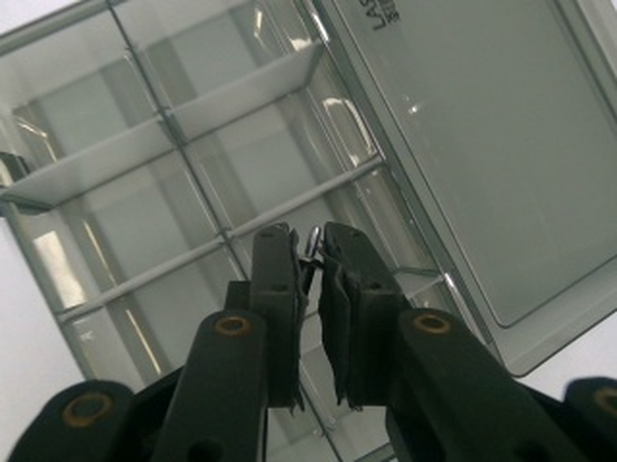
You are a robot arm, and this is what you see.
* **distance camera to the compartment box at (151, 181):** 18.0cm
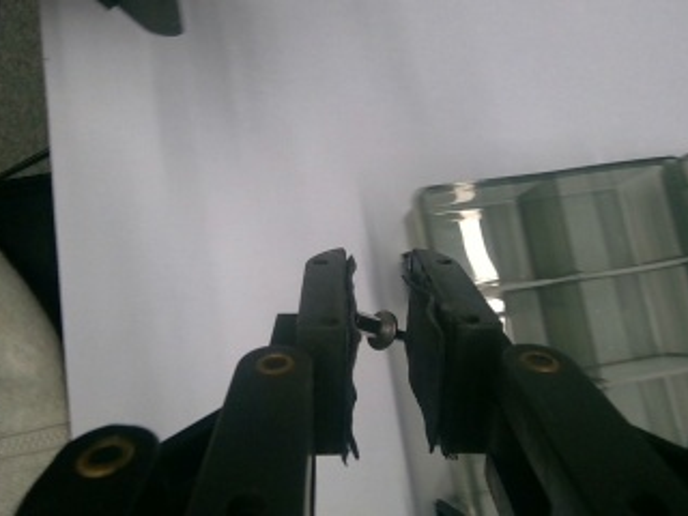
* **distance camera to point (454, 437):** 7.8cm
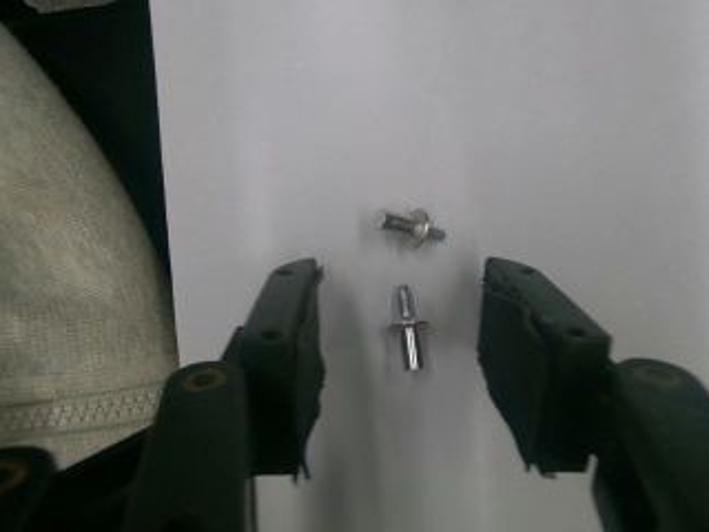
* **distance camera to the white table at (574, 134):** 10.9cm
